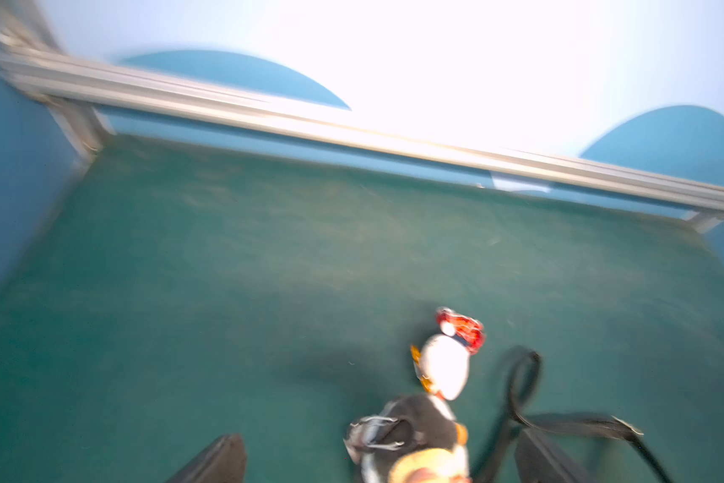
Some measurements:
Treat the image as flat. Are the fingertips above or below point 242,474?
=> Above.
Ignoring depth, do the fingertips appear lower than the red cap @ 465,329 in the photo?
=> Yes.
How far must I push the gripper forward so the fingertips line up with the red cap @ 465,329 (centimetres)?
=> About 16.7 cm.
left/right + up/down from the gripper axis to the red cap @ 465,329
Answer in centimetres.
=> 8.4 cm to the right and 9.7 cm down.
